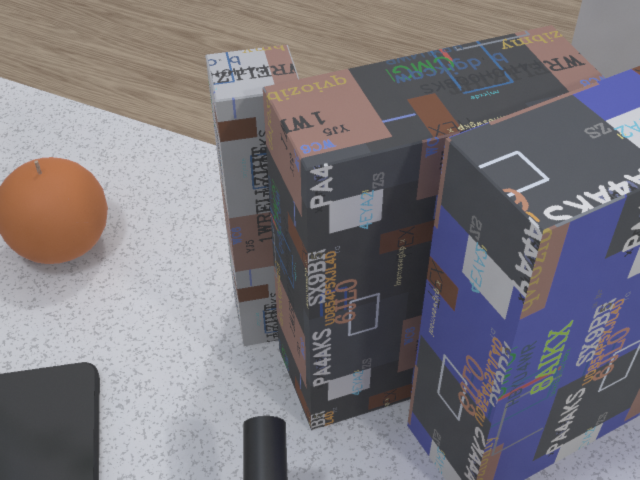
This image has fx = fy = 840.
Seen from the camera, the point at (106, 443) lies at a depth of 0.50 metres.
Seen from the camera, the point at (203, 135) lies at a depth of 1.72 metres.
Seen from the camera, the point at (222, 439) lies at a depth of 0.50 metres.
